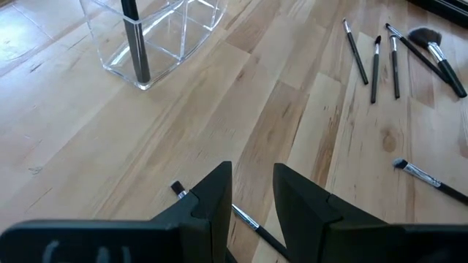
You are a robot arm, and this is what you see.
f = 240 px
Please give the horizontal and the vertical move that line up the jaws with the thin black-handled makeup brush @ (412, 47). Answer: 28.8 cm right and 5.7 cm up
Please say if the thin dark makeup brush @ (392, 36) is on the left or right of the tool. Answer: Right
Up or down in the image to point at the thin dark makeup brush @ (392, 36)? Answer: Up
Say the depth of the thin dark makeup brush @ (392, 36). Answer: 40.3 cm
